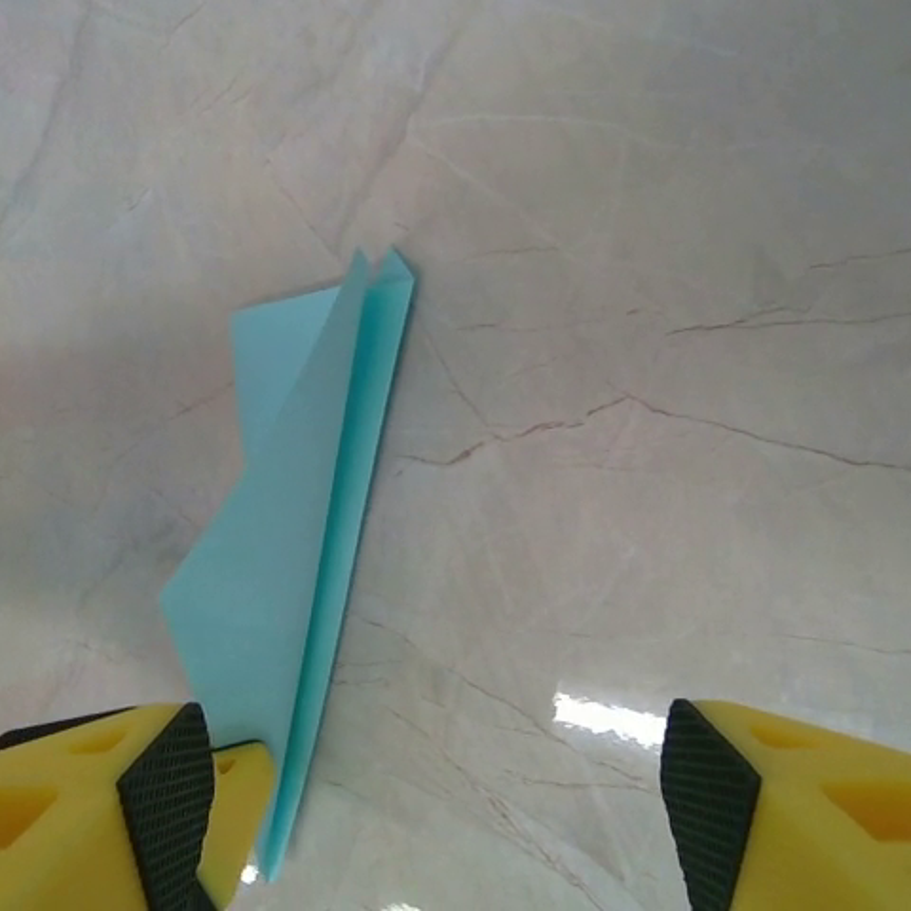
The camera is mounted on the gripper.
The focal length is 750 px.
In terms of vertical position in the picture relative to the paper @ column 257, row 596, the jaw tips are further down.
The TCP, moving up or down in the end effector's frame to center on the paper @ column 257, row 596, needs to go 0.046m down.
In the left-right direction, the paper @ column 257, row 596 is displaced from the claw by 0.046m to the left.
